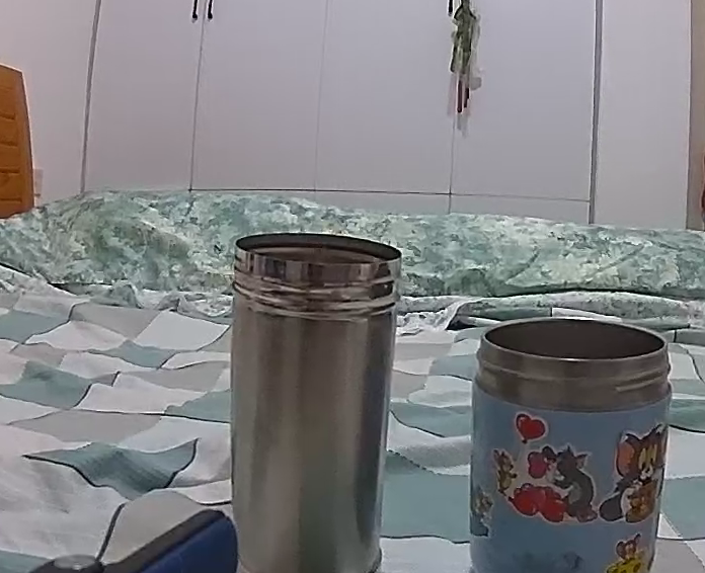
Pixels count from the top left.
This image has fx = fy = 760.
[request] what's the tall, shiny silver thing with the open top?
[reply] a stainless steel flask without its lid
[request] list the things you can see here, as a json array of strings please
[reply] ["plain steel flask", "blue container with cartoon stickers", "checked bedspread", "green patterned quilt", "white cupboards", "green hanging item", "orange-brown wooden panel", "dark blue object at the bottom edge"]
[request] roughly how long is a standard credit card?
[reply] a standard credit card is about 8.6 cm long.
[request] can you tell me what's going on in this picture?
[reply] two open metal containers, one plain silver and one blue with cartoon stickers, stand in front of a checked bedspread and a green patterned quilt, with white cupboards behind.
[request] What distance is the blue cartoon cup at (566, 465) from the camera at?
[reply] About 0.27 metres.
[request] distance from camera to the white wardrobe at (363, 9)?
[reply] Looks like 2.37 metres.
